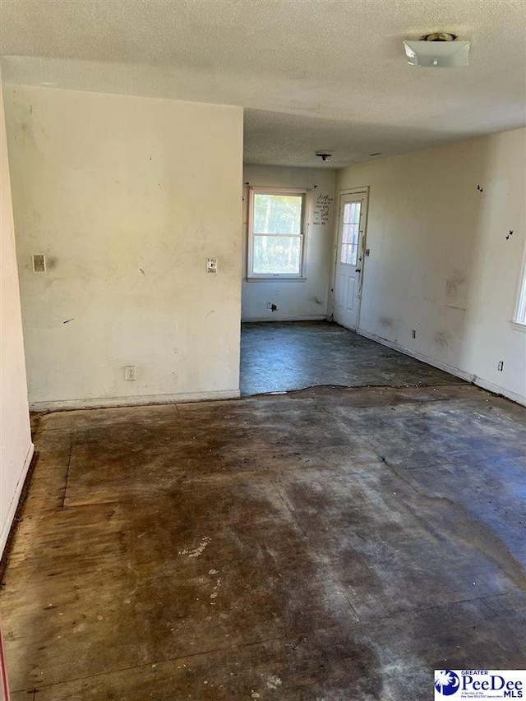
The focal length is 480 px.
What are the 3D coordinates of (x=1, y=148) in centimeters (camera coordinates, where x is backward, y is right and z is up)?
(-257, -140, 108)

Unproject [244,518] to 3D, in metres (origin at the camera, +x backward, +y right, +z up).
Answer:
(-2.56, -0.10, -0.90)

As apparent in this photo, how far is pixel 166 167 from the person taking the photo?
3.79 meters

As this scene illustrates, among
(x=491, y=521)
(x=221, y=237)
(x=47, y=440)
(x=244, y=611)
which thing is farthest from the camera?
(x=221, y=237)

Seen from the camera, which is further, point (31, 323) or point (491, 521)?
point (31, 323)

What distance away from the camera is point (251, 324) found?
7.67 metres

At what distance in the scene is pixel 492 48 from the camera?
2.46 m

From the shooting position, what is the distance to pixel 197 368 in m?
4.23

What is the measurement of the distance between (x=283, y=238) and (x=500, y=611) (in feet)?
21.1

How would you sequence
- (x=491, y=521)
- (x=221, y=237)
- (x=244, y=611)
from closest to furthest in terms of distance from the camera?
(x=244, y=611) < (x=491, y=521) < (x=221, y=237)

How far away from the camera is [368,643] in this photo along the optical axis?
182 centimetres

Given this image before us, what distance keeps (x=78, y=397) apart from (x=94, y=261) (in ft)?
3.69

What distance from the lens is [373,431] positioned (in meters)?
3.74

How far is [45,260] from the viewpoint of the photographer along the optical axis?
145 inches

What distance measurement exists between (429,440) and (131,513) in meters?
2.23

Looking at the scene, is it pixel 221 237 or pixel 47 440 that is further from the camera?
pixel 221 237

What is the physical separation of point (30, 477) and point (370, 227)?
549 cm

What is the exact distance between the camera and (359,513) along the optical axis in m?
2.66

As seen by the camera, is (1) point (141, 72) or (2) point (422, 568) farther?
(1) point (141, 72)

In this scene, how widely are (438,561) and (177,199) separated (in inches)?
123

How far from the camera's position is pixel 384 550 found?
92.8 inches

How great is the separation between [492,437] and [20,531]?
10.7 feet

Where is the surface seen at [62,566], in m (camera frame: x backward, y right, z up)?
(-2.17, -0.90, -0.98)
